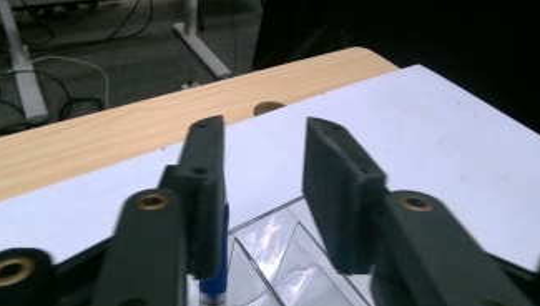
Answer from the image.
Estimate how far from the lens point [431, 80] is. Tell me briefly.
I'd say 19 inches.
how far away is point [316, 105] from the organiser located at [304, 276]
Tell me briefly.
Roughly 8 inches in a straight line.
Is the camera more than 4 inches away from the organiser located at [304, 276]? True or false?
True
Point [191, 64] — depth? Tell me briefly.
62 inches, roughly.
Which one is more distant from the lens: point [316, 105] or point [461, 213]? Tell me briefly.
Point [316, 105].
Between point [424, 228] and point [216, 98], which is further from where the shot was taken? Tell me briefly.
My answer is point [216, 98].
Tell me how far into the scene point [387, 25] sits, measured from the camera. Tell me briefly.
It's roughly 44 inches from the lens.
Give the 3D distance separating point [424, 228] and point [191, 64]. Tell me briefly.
approx 63 inches
